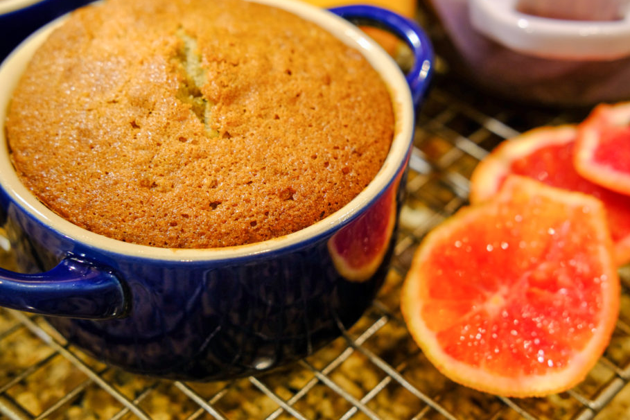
In camera coordinates, the blood orange slice located at (515, 290) has a depth of 27.0 cm.
The range from the camera to point (461, 238) is 28.0 cm.
The difference in camera distance, the ramekin handle located at (567, 32) minus the baked cake located at (196, 119), is 4.6 cm.
The z-distance from the camera to point (326, 166) is 24.5 cm.
From the lens, point (328, 33) is about 27.7 cm away.
